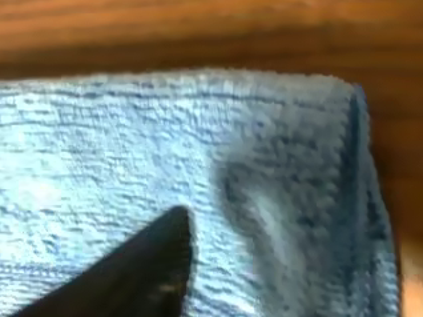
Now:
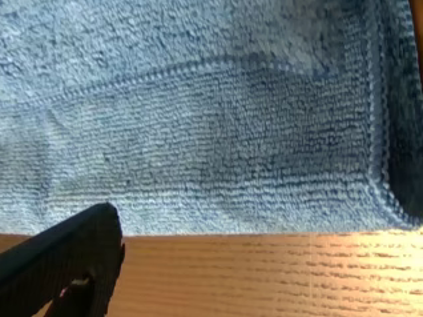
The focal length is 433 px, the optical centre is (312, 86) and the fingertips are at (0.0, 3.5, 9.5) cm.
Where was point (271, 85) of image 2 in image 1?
out of view
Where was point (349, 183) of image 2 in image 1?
out of view
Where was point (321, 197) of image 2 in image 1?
out of view
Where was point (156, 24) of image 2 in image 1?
[125, 230]
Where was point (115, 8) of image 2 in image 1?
[85, 202]
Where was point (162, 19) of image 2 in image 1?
[134, 228]
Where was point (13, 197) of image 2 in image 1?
out of view
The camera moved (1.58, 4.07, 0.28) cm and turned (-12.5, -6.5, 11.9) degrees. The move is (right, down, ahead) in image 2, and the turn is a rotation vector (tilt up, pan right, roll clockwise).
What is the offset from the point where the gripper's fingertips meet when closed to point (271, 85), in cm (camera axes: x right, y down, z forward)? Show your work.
In image 1: out of view, so can't triangulate
Depth by eye ≈ 11.7 cm
Right of the camera = (x - centre x) × depth / focal length = (271 - 312) × 11.7 / 433 = -1.1 cm
Down from the camera = (y - centre y) × depth / focal length = (85 - 86) × 11.7 / 433 = 0.0 cm
From the fingertips = (right, down, depth) - fingertips = (-1.1, 0.0, 11.7) - (0.0, 3.5, 9.5) = (-1.1, -3.5, 2.2) cm
If I closed now, would that point be between the fingertips? no
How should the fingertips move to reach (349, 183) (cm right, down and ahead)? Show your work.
In image 1: out of view, so can't triangulate
Depth by eye ≈ 9.7 cm
Right of the camera = (x - centre x) × depth / focal length = (349 - 312) × 9.7 / 433 = 0.8 cm
Down from the camera = (y - centre y) × depth / focal length = (183 - 86) × 9.7 / 433 = 2.2 cm
From the fingertips = (right, down, depth) - fingertips = (0.8, 2.2, 9.7) - (0.0, 3.5, 9.5) = (0.8, -1.3, 0.2) cm
If I closed now, would that point be between the fingertips? maybe
